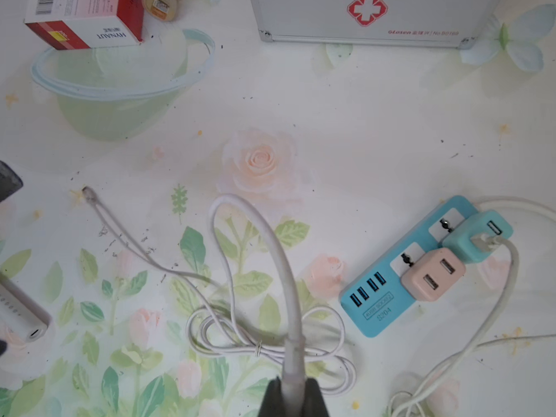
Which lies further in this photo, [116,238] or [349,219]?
[116,238]

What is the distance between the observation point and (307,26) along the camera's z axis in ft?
1.16

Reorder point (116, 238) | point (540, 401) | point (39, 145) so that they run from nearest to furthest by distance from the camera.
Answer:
point (540, 401)
point (116, 238)
point (39, 145)

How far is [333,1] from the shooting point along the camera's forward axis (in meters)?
0.32

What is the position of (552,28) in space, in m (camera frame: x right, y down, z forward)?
(0.318, -0.193, 0.324)

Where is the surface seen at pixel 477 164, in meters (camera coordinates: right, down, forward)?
(0.225, -0.046, 0.308)

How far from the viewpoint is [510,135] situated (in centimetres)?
30.8

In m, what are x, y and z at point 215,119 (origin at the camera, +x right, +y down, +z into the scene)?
(-0.078, -0.104, 0.370)

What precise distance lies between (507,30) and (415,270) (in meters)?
0.30

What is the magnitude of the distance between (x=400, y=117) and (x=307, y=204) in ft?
0.48

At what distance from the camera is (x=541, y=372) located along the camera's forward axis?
0.26 m

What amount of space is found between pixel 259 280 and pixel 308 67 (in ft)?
0.83

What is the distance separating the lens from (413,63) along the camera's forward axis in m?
0.34

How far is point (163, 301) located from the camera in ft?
1.10

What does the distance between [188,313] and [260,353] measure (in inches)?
3.79

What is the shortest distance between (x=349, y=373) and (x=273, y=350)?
86 mm

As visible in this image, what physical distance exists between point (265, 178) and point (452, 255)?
0.21 m

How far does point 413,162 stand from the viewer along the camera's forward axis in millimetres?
319

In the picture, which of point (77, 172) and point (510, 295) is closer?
point (510, 295)

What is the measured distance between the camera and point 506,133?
0.31m

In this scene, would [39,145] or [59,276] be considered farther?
[39,145]

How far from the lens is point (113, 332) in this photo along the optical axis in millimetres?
338

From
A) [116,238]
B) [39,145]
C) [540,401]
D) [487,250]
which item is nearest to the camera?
[487,250]
